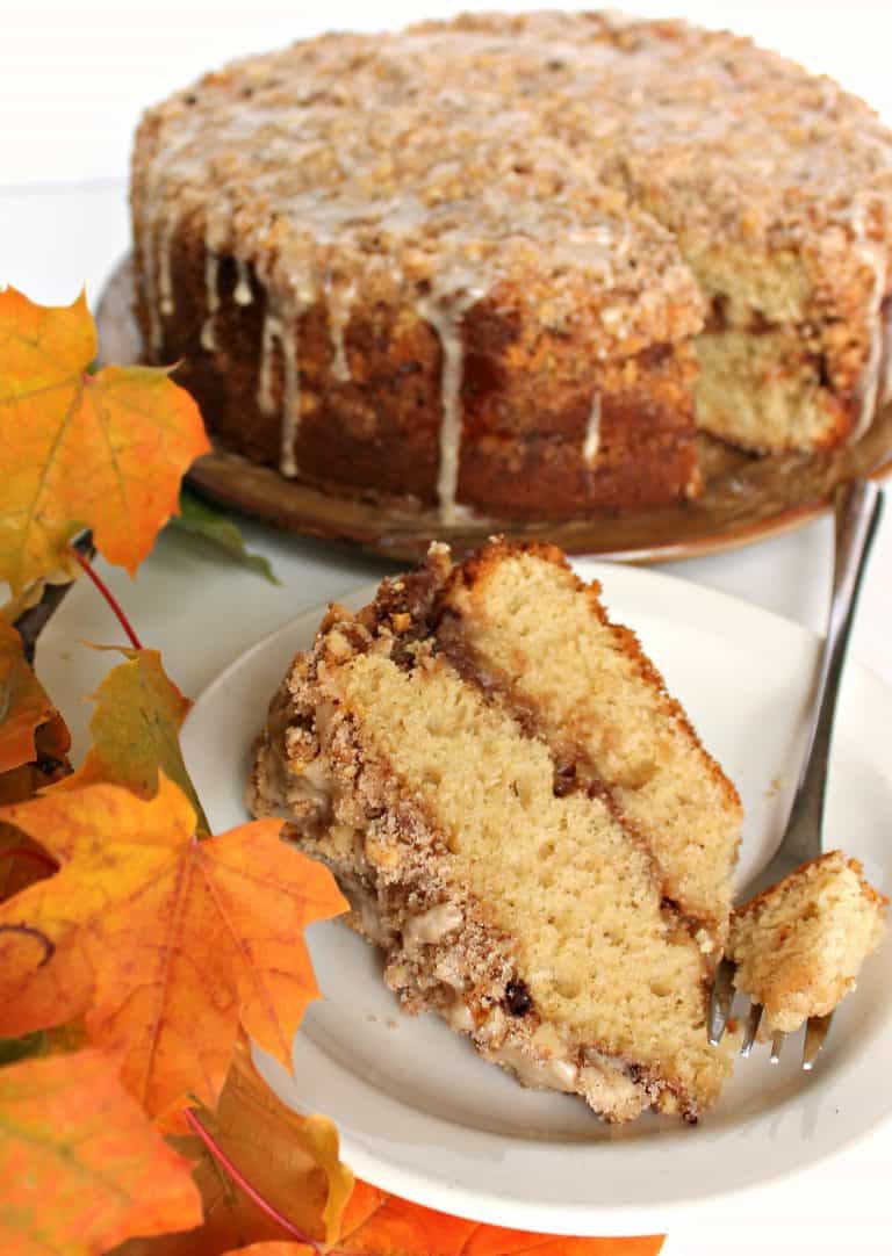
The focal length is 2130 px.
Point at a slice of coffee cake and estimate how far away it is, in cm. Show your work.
Position in the image: (516, 824)
Edges: (380, 593), (691, 1116)
Apparent span = sqrt((691 - 380)^2 + (1116 - 593)^2) = 608 px
Real span: about 11.1 cm
Distance = focal length * real span / apparent span = 2130 * 11.1 / 608 = 38.9 cm
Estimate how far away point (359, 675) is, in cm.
39.0
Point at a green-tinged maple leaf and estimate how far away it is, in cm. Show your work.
Position in the image: (137, 730)
Edges: (135, 649), (139, 796)
Apparent span = sqrt((139 - 135)^2 + (796 - 649)^2) = 147 px
Real span: about 2.5 cm
Distance = focal length * real span / apparent span = 2130 * 2.5 / 147 = 36.2 cm
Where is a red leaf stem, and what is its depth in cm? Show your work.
Position in the image: (107, 597)
Edges: (71, 546), (141, 648)
Apparent span = sqrt((141 - 71)^2 + (648 - 546)^2) = 124 px
Real span: about 2.3 cm
Distance = focal length * real span / apparent span = 2130 * 2.3 / 124 = 39.5 cm
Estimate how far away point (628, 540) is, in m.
0.50
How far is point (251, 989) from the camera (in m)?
0.32
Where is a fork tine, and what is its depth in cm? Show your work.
Position in the image: (721, 1000)
Edges: (713, 1045), (727, 960)
Apparent span = sqrt((727 - 713)^2 + (1045 - 960)^2) = 86 px
Real span: about 1.5 cm
Distance = focal length * real span / apparent span = 2130 * 1.5 / 86 = 37.2 cm
